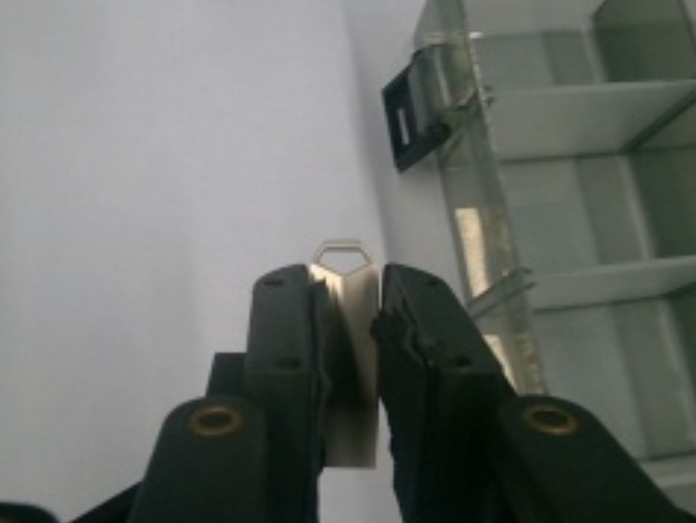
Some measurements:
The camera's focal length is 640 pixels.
**Question:** which one closer to camera, the spot at (265,418) or the spot at (301,163)?
(A) the spot at (301,163)
(B) the spot at (265,418)
**Answer:** (B) the spot at (265,418)

**Question:** Estimate the camera's range to the spot at (212,127).
(A) 10.9 in
(B) 7.7 in
(C) 15.4 in
**Answer:** (B) 7.7 in

**Question:** Need depth of the spot at (162,104) from the camera.
(A) 7.7 in
(B) 4.8 in
**Answer:** (A) 7.7 in

**Question:** What distance separates the spot at (626,421) from the camera?
(A) 7.5 in
(B) 4.9 in
(C) 11.5 in
**Answer:** (A) 7.5 in

**Question:** How far away does the spot at (7,13) sit from the point where this was shot?
(A) 7.7 in
(B) 13.8 in
**Answer:** (A) 7.7 in

**Question:** What's the range from the camera to the spot at (571,245)?
(A) 8.0 in
(B) 12.8 in
**Answer:** (A) 8.0 in

**Question:** The spot at (162,104) from the spot at (212,127), distance, in inches?
**Answer:** 0.7 in.

